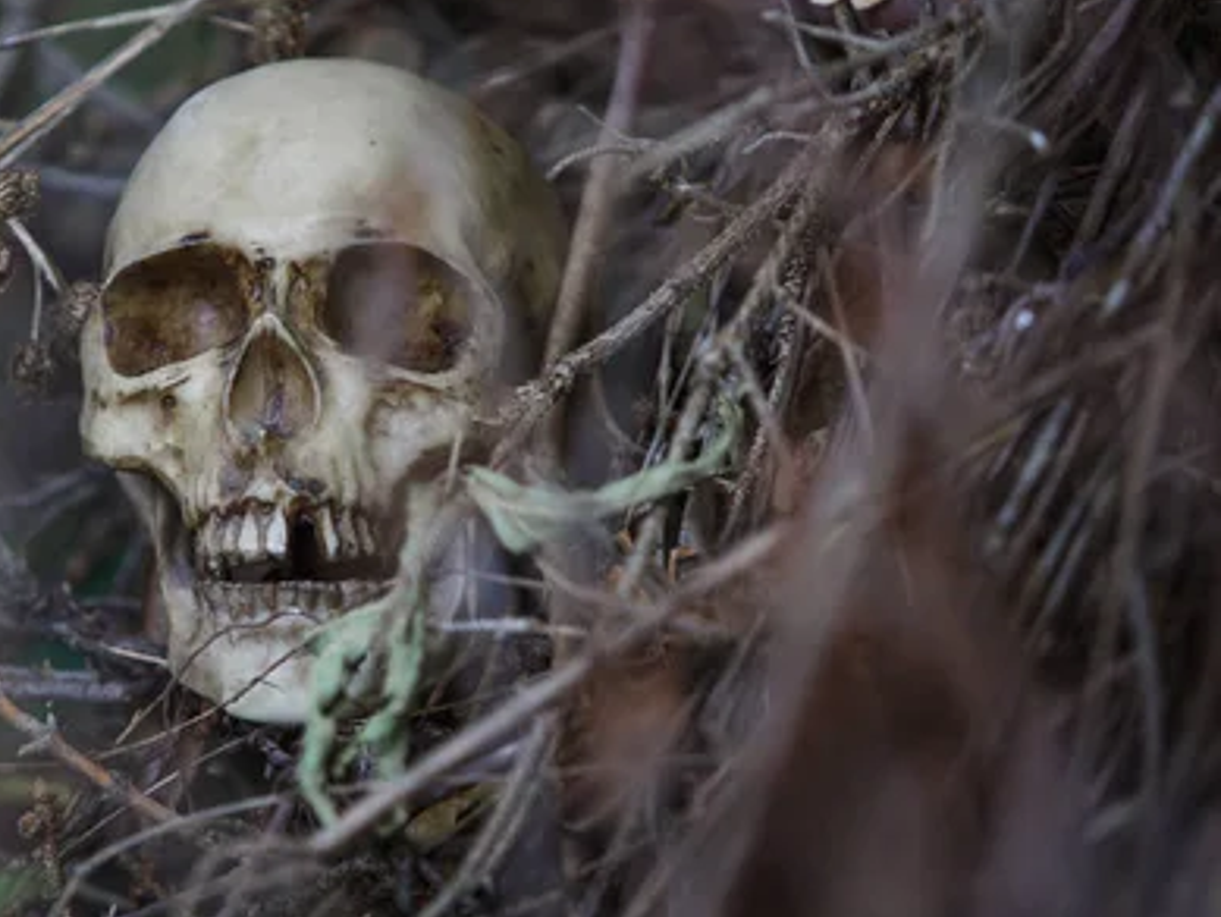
When you look at this photo, can you tell me which of the two, the human skull at pixel <309, 350> or the spot at <73, 218>, is positioned farther away from the camera that took it?
Answer: spot at <73, 218>
Can you tell how far the spot at <271, 526> is from the camera (inches)? A rough figure will do. Leave out the unit.
Answer: 32
Does the spot at <293, 98> or the spot at <403, 7> sit farther from the camera?
Answer: spot at <403, 7>
Distance, the human skull at pixel <309, 350> to the spot at <403, 7> (inches)? A rough figure will do. Leave out the unit.
Answer: 11
